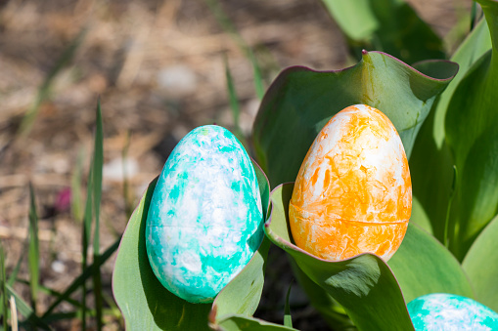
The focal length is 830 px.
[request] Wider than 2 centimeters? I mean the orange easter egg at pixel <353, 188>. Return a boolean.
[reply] true
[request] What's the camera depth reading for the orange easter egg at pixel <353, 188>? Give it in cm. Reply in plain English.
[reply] Around 25.7 centimeters.
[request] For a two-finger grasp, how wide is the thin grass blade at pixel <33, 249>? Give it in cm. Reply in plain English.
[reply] Close to 0.4 centimeters.
